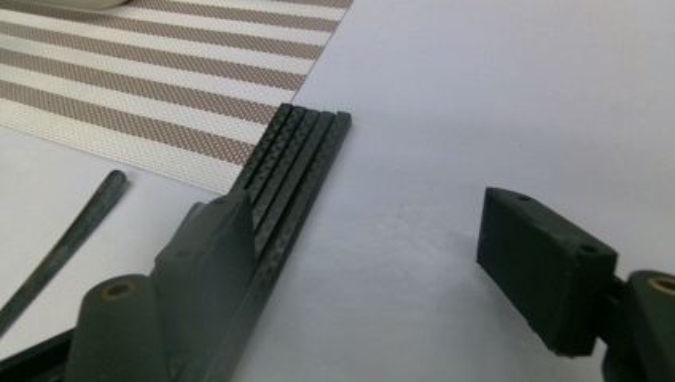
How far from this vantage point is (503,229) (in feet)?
0.27

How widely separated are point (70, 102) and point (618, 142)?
0.815 feet

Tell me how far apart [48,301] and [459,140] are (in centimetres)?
16.1

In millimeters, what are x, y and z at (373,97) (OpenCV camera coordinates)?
(16, -41, 154)

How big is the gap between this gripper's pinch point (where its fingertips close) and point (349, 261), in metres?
0.02

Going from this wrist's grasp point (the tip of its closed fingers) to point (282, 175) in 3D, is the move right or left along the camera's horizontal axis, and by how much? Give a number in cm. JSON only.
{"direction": "left", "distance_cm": 2.9}

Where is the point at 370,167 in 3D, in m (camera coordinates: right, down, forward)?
(0.013, -0.008, 0.134)

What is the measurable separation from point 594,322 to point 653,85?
13.2cm

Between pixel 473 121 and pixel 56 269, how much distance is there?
0.17 meters

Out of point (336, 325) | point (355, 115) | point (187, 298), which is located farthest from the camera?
point (355, 115)

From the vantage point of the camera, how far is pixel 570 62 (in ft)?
0.50

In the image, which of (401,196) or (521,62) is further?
(521,62)

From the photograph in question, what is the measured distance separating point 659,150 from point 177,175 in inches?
7.25

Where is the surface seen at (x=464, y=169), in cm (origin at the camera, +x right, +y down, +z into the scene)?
(4.8, -0.7, 12.9)

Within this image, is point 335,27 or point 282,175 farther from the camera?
point 335,27

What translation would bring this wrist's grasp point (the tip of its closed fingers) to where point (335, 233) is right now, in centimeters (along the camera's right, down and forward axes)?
(-0.9, 0.9, 0.9)

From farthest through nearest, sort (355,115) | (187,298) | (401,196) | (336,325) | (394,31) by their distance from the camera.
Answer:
(394,31) → (355,115) → (401,196) → (336,325) → (187,298)

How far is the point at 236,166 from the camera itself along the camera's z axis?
5.58 inches

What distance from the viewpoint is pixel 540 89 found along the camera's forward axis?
0.479 feet

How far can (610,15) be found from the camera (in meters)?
0.17

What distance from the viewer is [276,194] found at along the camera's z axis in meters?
0.13

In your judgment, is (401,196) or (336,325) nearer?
(336,325)

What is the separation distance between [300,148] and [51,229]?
103mm

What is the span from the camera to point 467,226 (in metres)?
0.12

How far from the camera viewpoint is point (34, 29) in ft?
0.72

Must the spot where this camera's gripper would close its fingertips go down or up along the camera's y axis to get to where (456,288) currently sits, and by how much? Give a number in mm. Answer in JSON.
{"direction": "down", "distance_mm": 24}

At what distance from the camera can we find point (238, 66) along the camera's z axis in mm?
177
